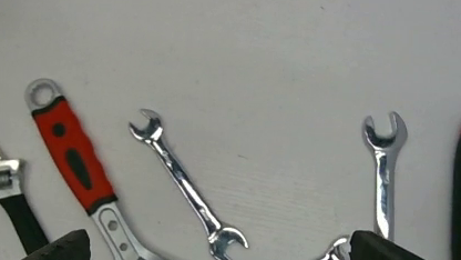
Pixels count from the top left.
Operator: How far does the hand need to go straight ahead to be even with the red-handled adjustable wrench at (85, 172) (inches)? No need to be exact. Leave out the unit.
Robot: 7
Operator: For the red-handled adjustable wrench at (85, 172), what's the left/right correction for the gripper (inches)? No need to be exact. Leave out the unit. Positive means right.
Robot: -4
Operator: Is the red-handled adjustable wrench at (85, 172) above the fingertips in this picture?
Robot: yes
